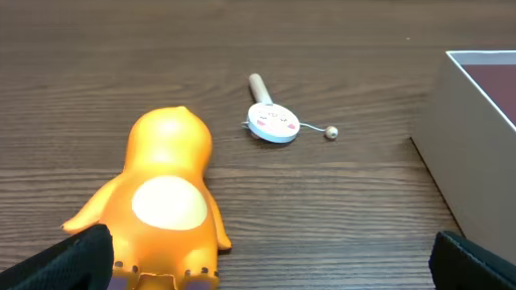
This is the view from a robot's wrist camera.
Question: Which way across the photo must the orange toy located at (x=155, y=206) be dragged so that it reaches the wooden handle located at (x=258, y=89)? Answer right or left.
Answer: Right

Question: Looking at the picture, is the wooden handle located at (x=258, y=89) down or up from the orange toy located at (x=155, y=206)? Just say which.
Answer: Up

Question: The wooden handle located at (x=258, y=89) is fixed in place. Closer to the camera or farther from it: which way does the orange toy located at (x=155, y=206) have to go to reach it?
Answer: Farther

